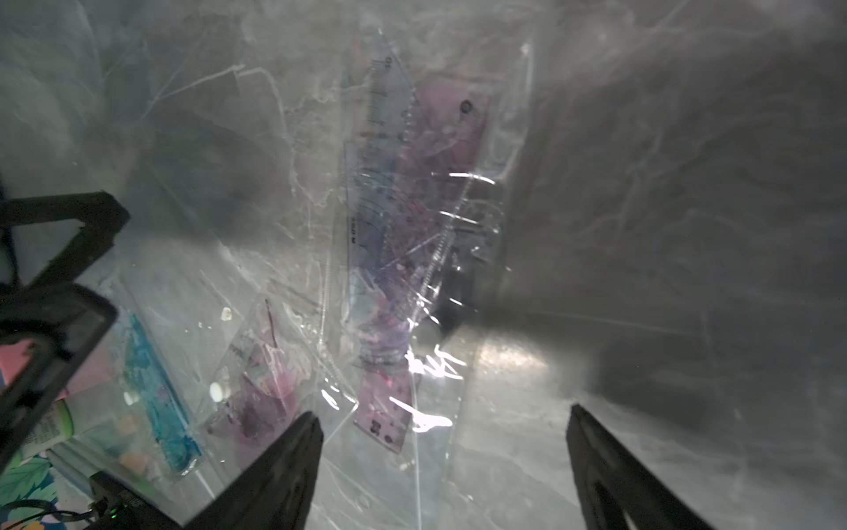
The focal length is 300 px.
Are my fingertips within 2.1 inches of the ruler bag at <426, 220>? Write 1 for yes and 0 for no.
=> 0
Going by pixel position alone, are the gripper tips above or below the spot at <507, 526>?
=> above
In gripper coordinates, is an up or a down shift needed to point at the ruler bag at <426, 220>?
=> up
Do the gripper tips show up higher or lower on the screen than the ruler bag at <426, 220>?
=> lower
